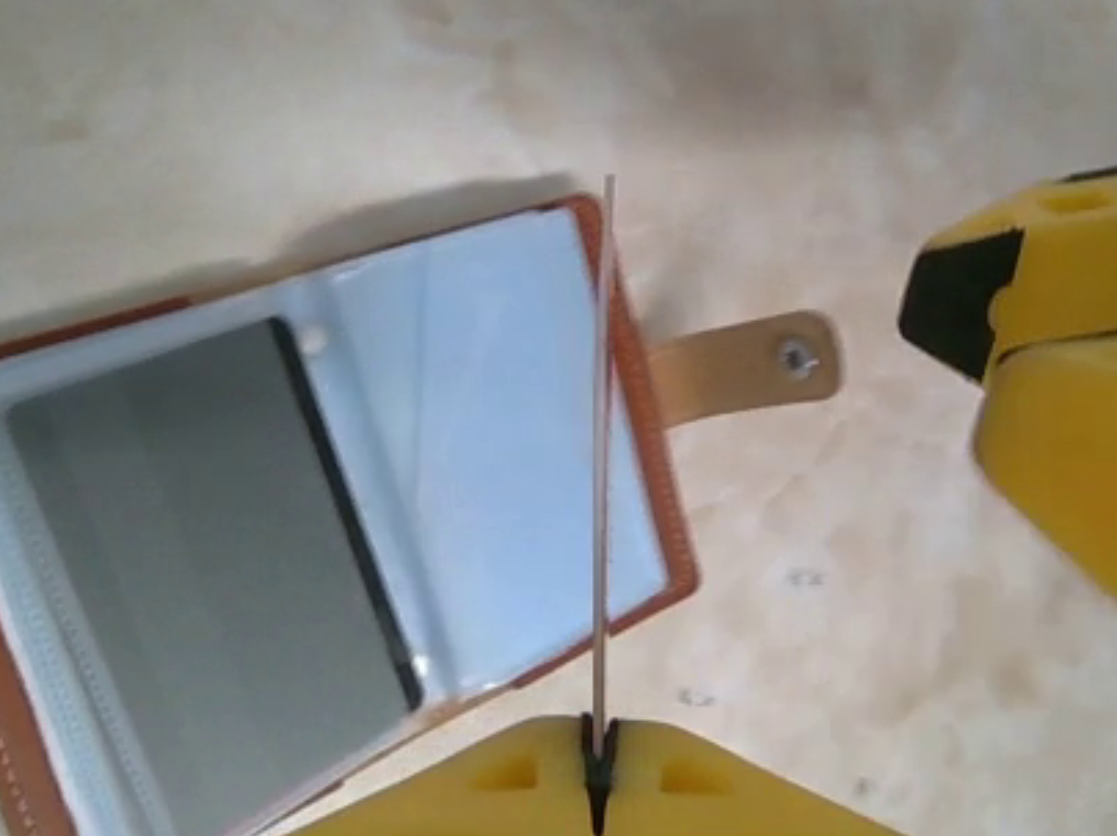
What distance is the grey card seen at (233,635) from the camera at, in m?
About 0.201 metres.

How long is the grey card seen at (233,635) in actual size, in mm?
About 86 millimetres.

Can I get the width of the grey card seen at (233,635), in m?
About 0.057 metres.

